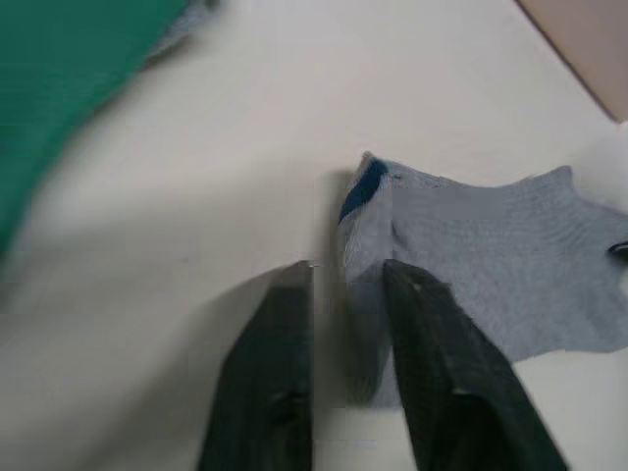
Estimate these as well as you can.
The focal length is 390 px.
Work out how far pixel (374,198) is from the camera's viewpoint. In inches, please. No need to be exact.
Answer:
4
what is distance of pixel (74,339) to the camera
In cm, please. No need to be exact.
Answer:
8
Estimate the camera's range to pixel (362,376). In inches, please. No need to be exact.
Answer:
4
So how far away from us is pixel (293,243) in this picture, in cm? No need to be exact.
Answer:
12
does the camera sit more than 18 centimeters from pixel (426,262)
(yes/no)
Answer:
No.
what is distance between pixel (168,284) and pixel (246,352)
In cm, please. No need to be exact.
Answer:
4
